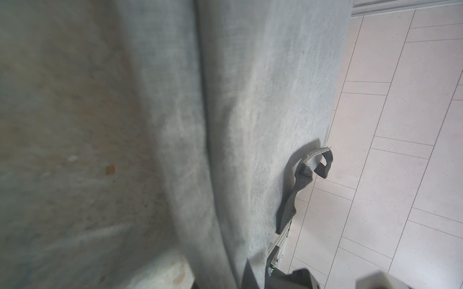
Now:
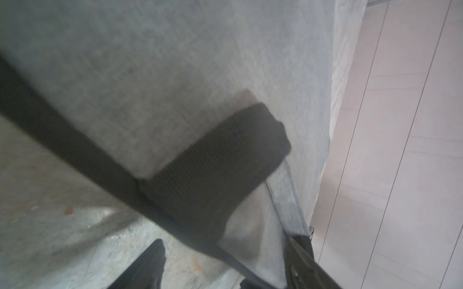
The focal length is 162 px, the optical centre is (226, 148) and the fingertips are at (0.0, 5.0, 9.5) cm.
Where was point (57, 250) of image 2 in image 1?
[92, 223]
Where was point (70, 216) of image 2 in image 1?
[111, 177]
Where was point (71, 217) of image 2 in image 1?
[112, 180]
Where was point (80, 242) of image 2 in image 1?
[118, 214]
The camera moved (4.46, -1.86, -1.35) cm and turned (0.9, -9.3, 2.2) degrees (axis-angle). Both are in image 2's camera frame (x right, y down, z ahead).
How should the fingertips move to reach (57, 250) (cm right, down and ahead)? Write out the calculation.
Same point in image 1: (92, 223)
Lens distortion: small
Without the rotation = (92, 223) rotated by (-0.9, 9.3, -2.2) degrees = (133, 222)
Shift in x = 133 - 57 = 76 px
Pixels from centre = 133 - 226 = -93 px
Depth = (focal length * move right - pixels from centre * move ahead) / shift = (162 * 4.46 - (-93) * (-1.35)) / 76 = (722.52 - 125.55) / 76 = 596.97 / 76 = 7.9 cm
Right of the camera ≈ -8.3 cm
Down from the camera ≈ 4.7 cm
From the fingertips = (right, down, depth) - fingertips = (-8.3, 4.7, 7.9) - (0.0, 5.0, 9.5) = (-8.3, -0.3, -1.6) cm
Is that point where the fingertips would close? no
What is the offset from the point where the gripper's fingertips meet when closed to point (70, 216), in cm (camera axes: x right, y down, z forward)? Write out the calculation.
Same point in image 1: (111, 177)
Lens distortion: small
Without the rotation = (111, 177) rotated by (-0.9, 9.3, -2.2) degrees = (148, 180)
Shift in x = 148 - 70 = 78 px
Pixels from centre = 148 - 226 = -78 px
Depth = (focal length * move right - pixels from centre * move ahead) / shift = (162 * 4.46 - (-78) * (-1.35)) / 78 = (722.52 - 105.3) / 78 = 617.22 / 78 = 7.9 cm
Right of the camera ≈ -7.7 cm
Down from the camera ≈ 3.1 cm
From the fingertips = (right, down, depth) - fingertips = (-7.7, 3.1, 7.9) - (0.0, 5.0, 9.5) = (-7.7, -1.9, -1.6) cm
Is that point where the fingertips would close? no
